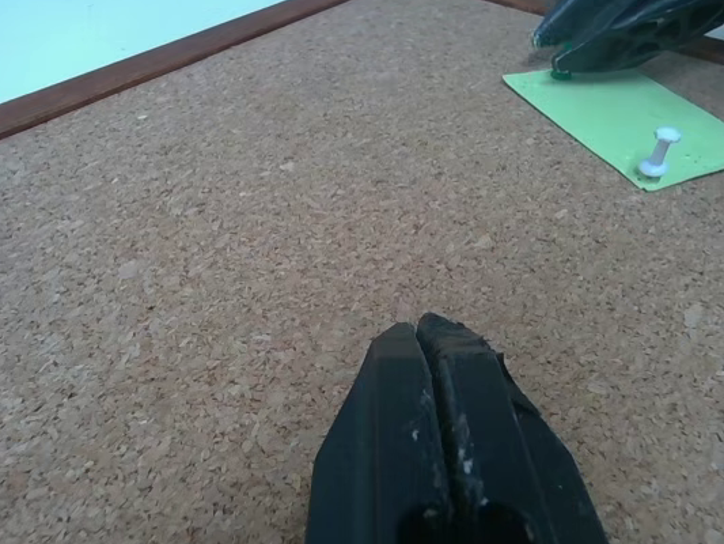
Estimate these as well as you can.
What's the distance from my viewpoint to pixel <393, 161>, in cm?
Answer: 16.0 cm
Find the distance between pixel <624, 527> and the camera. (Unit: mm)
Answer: 86 mm
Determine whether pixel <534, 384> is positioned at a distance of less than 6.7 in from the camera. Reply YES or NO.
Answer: YES
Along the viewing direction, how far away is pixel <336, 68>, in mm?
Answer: 201 mm
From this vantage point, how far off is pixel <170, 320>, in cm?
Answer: 11.8 cm
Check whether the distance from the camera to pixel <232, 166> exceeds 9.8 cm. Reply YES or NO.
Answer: YES
